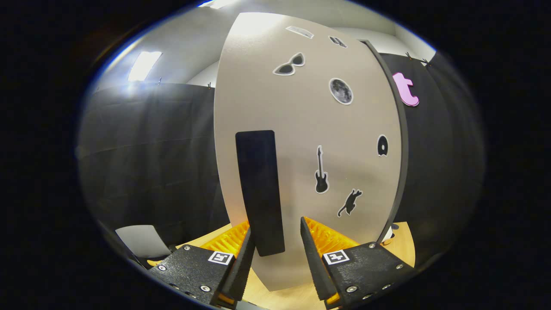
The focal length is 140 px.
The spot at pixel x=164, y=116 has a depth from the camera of 833 millimeters.
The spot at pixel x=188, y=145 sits 1007 millimeters from the camera.
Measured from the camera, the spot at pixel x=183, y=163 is 978 millimeters away.
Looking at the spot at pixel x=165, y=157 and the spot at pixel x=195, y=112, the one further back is the spot at pixel x=195, y=112.
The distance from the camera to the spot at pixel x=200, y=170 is 1078 millimeters.
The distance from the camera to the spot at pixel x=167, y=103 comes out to 828 millimeters.
